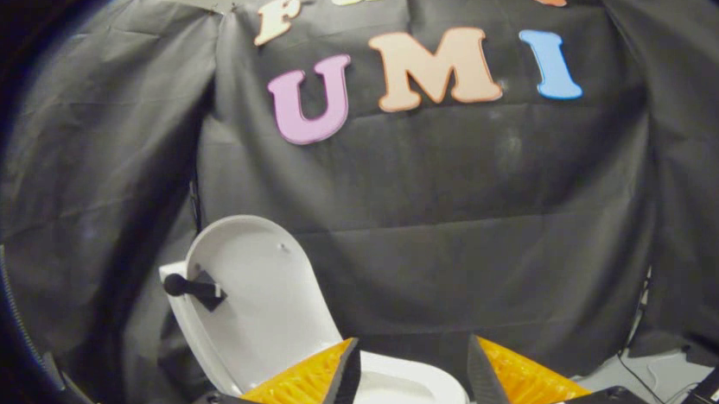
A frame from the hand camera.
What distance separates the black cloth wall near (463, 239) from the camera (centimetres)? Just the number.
72.6
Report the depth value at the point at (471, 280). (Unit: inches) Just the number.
28.3
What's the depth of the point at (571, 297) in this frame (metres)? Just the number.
0.612
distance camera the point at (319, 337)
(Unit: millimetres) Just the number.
642
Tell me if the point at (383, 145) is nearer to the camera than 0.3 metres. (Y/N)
N.
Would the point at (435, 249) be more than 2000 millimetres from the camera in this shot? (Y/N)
N.
